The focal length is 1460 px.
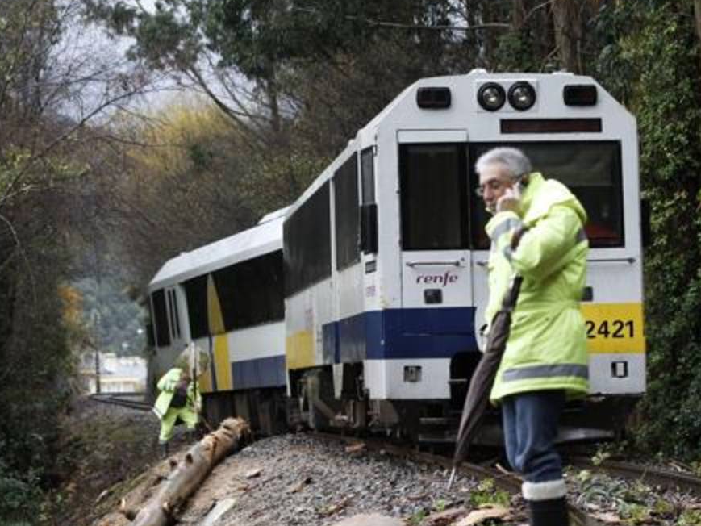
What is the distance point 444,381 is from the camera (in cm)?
1196

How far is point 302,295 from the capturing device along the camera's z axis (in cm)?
1717

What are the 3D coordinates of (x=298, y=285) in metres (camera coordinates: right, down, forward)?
(-0.63, 0.27, 17.60)

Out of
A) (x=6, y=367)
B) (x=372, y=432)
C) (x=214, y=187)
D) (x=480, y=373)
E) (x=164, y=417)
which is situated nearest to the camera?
(x=480, y=373)

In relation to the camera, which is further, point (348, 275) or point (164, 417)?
point (164, 417)

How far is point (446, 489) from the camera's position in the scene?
10.1m

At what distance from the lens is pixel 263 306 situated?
21112 mm

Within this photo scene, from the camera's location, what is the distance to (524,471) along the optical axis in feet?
20.4

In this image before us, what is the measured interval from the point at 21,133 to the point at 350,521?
1689 cm

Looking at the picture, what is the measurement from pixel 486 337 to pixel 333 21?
2115 centimetres

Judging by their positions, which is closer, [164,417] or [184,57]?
[164,417]

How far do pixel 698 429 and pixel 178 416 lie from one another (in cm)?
805

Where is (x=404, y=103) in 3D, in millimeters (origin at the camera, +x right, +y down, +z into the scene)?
(449, -1324, 12143)

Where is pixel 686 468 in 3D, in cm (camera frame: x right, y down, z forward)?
(279, 170, 1214)

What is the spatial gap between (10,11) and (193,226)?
75.1 feet

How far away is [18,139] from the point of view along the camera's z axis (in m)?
23.7

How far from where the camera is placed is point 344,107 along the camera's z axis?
35.7 m

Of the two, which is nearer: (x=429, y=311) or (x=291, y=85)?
(x=429, y=311)

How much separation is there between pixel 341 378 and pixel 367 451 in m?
1.08

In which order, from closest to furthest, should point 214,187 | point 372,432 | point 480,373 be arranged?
point 480,373
point 372,432
point 214,187

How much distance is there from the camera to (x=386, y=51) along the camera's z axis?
1258 inches

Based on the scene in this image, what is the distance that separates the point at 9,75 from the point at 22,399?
754 cm

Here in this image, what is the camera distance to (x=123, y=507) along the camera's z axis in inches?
612
